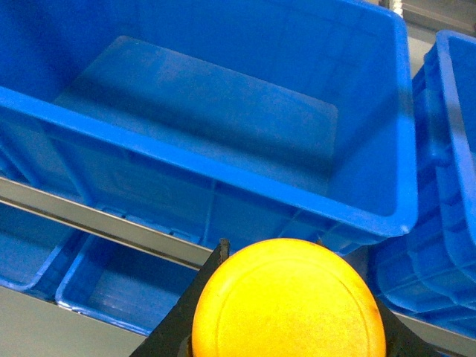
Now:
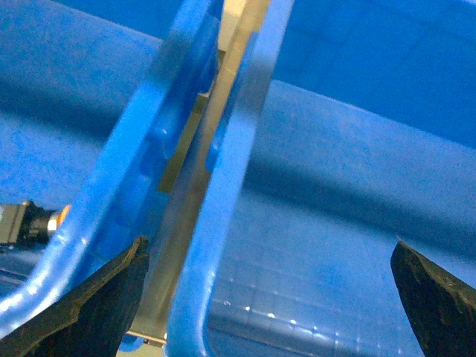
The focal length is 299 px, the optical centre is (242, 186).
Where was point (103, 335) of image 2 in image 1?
on the gripper
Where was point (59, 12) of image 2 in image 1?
[229, 75]
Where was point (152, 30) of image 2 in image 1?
[296, 86]
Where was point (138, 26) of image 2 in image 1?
[286, 83]
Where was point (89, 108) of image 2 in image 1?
[265, 139]
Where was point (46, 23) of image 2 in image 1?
[222, 82]
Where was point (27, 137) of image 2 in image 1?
[230, 158]
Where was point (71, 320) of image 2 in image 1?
on the gripper
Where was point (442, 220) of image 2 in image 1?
out of view
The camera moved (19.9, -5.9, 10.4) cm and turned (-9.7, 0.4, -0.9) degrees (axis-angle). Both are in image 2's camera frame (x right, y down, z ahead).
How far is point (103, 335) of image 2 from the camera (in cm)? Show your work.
Same point in image 1: it moves with the camera, so can't triangulate
Depth by eye ≈ 7.5 cm
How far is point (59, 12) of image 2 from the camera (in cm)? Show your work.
Same point in image 1: (229, 75)
Lens distortion: small
Corrected for the turn = (229, 75) rotated by (9.7, -0.4, 0.9) degrees = (228, 13)
Parallax in x = 228 - 59 = 169 px
Pixels from centre = 228 - 242 = -14 px
Depth = (focal length * move right - pixels from centre * move ahead) / parallax = (299 * 19.9 - (-14) * 10.4) / 169 = (5950.1 - (-145.6)) / 169 = 6095.7 / 169 = 36.1 cm
